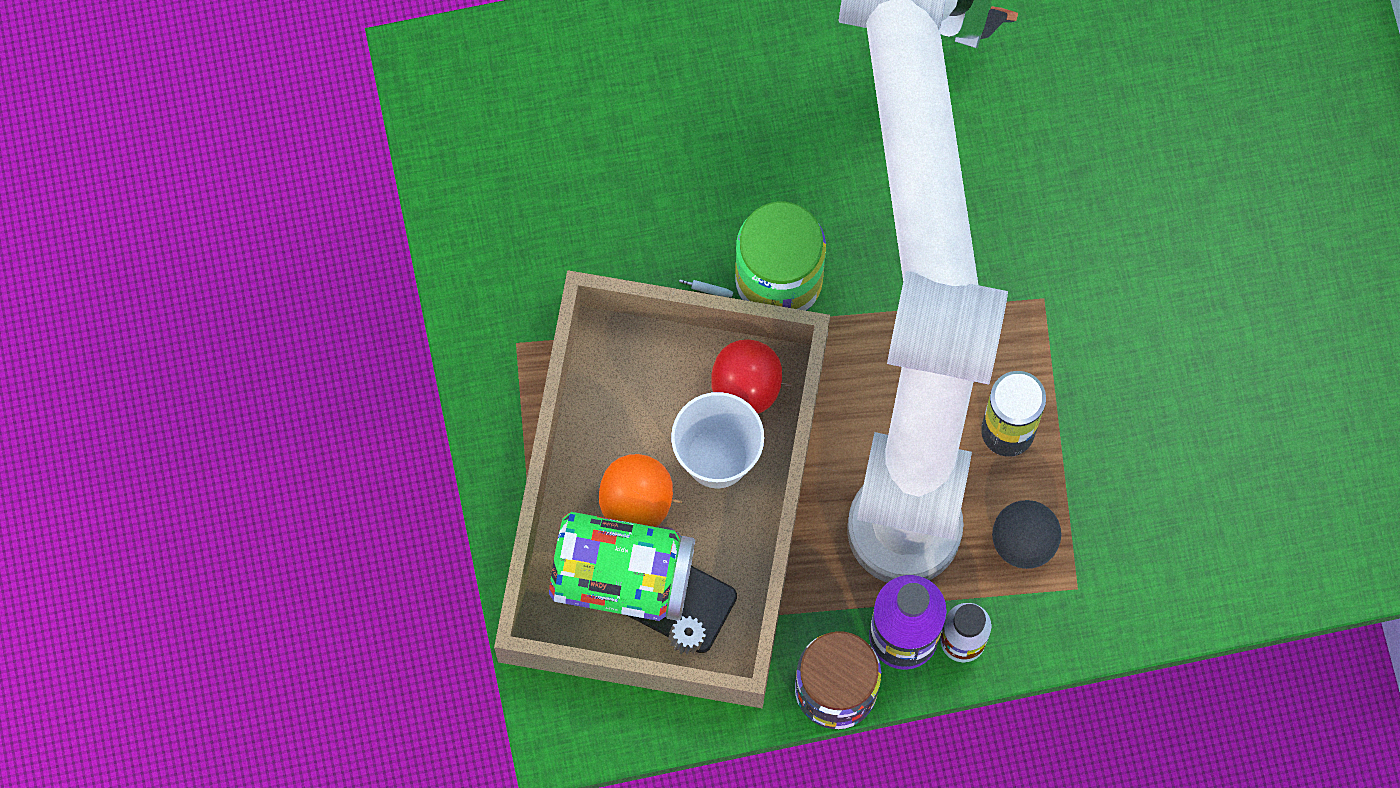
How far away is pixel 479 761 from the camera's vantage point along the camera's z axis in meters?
4.518

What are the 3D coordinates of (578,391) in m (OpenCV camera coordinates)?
(-0.120, -0.002, 3.813)

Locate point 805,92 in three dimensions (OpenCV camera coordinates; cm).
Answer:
(10.6, -30.4, 389.7)

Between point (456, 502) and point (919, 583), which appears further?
point (456, 502)

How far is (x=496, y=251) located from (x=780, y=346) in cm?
30.0

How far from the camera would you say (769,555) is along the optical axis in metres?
3.771

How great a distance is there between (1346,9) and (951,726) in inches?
41.45

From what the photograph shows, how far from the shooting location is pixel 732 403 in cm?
374.0

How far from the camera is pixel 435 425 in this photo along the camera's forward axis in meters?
4.623

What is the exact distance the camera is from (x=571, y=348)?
381.7cm

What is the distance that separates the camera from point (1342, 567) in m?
3.770

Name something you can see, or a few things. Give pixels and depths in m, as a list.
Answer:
- cup (717,438): 3.797 m
- bottle (907,622): 3.607 m

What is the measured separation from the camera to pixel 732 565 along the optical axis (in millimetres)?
3768

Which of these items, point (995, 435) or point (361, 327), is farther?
point (361, 327)

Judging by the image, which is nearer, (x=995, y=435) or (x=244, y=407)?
(x=995, y=435)

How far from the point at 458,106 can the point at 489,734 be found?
3.068 ft

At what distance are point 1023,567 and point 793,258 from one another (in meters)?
0.373

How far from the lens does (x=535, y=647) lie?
3674 mm
